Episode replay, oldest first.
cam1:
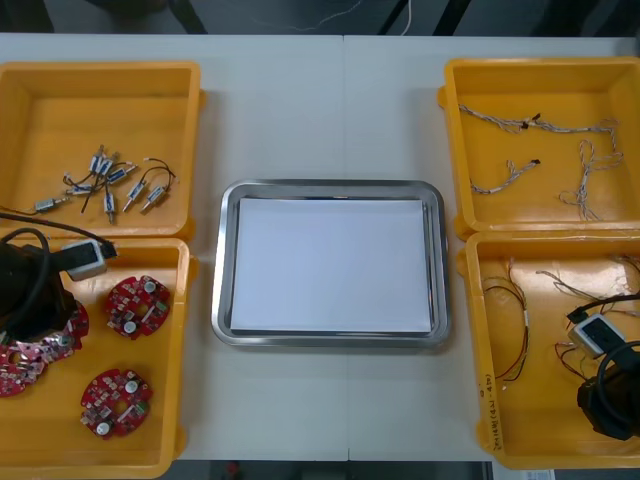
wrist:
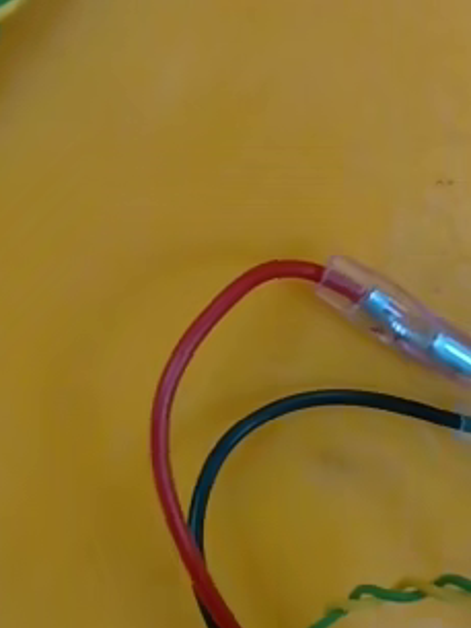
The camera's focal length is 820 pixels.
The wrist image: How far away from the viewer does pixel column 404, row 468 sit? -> 3.9 inches.
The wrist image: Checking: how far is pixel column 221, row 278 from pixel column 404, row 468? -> 1.3 inches.
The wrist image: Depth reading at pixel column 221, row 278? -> 3.8 inches.
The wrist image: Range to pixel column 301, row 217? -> 3.7 inches.
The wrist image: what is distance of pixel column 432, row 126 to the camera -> 3.6 inches.
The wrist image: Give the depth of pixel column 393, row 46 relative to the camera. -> 3.5 inches.
